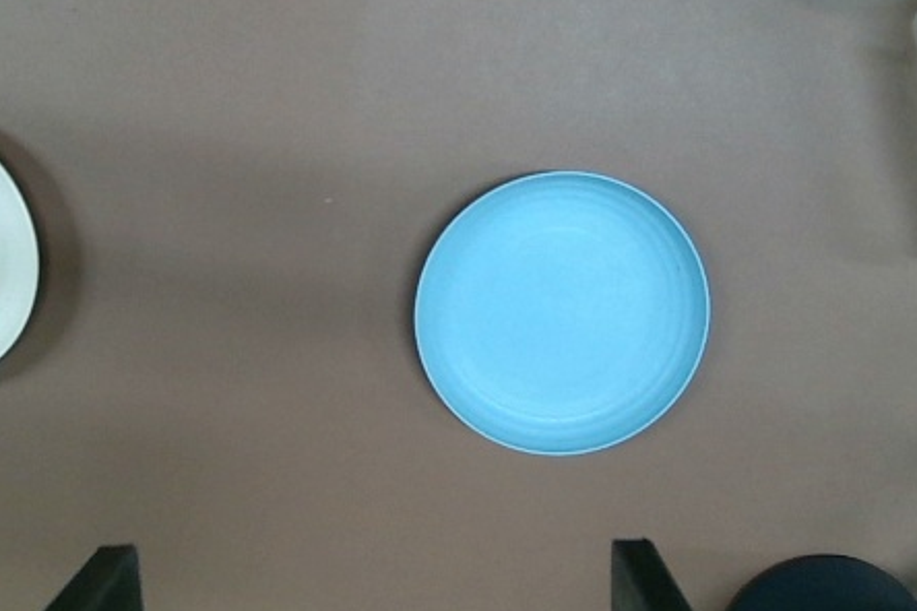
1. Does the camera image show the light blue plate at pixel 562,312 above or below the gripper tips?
Above.
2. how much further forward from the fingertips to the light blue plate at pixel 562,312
40.0 cm.
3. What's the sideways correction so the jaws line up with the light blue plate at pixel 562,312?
Right 10.6 cm.
